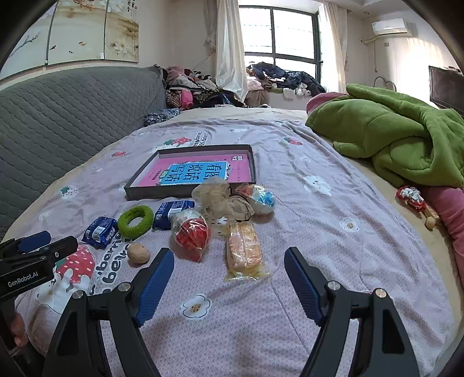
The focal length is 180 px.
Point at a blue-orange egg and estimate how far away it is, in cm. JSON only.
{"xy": [258, 197], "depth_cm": 29.0}
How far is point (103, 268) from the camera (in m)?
0.207
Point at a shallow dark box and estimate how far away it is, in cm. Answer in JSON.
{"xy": [186, 191], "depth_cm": 36.1}
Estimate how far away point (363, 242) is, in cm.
22.4
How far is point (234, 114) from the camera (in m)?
1.249
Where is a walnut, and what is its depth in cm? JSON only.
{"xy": [138, 253], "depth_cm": 20.8}
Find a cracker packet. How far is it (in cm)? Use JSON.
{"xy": [244, 249], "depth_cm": 21.5}
